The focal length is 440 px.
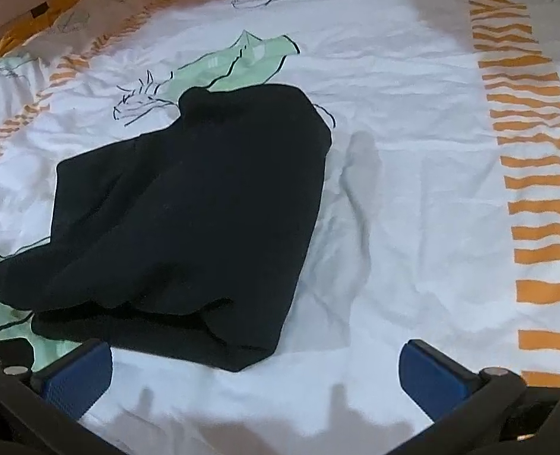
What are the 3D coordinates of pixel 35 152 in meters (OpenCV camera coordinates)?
(-0.347, -0.111, 0.558)

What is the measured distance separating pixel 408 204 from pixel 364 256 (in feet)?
0.21

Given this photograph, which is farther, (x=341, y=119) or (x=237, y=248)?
(x=341, y=119)

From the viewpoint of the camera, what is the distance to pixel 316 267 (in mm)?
291

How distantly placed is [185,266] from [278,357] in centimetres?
7.6

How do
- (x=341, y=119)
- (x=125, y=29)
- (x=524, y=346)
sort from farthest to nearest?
(x=125, y=29)
(x=341, y=119)
(x=524, y=346)

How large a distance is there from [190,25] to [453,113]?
2.211ft

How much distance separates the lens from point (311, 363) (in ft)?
0.79

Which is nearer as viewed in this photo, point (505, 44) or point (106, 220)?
point (106, 220)

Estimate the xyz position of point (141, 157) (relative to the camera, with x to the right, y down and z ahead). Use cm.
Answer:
(-11.8, -6.1, 36.3)

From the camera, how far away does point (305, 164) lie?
30.8 cm

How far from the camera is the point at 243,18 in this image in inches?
31.03

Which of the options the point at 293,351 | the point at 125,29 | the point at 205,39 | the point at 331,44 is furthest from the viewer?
the point at 125,29

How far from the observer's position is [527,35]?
50.6 cm

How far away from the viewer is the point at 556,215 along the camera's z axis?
272mm

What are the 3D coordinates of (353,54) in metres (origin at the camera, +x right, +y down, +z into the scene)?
(0.102, -0.236, 0.565)

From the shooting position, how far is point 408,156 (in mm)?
367

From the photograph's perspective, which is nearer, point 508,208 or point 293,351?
point 293,351

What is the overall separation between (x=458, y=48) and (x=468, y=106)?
0.546 ft

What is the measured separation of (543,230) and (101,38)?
1016 millimetres

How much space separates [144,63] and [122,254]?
2.054 ft

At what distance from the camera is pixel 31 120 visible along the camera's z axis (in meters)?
0.69

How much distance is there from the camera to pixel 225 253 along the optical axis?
22.9cm
